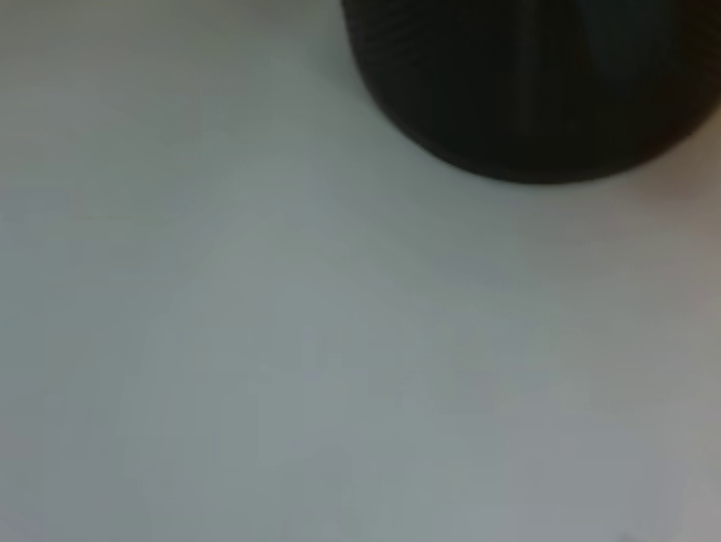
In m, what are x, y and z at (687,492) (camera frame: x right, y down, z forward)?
(0.057, 0.038, 0.214)

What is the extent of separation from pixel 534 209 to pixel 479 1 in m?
0.06

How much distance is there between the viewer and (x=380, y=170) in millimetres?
239

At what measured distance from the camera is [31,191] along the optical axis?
24.6 centimetres

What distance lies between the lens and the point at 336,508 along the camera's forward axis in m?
0.22

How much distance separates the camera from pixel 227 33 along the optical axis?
0.825 ft

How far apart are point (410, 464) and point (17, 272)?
0.09 meters

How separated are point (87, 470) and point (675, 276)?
0.11 m

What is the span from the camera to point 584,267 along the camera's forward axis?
0.750ft

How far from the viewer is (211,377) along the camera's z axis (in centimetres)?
23.0

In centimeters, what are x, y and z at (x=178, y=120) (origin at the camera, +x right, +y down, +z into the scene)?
(-3.7, -3.0, 24.7)

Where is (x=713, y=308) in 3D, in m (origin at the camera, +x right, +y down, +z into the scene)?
(0.064, 0.007, 0.224)

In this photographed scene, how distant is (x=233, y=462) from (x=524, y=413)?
5.4 cm

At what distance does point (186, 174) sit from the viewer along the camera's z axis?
24.3 centimetres

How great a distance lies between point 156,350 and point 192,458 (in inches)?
0.87

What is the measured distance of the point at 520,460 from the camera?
0.22 meters

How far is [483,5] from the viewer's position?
18.1 centimetres

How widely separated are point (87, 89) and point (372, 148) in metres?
0.06
